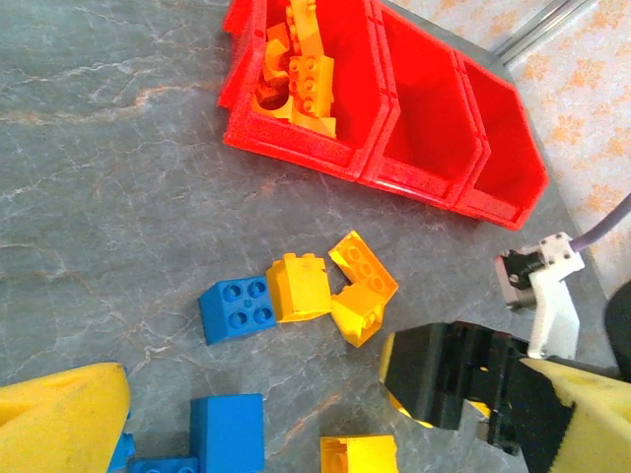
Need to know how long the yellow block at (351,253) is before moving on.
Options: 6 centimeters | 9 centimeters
6 centimeters
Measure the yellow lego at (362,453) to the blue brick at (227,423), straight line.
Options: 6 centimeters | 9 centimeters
9 centimeters
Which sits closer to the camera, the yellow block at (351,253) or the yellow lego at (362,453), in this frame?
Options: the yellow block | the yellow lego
the yellow lego
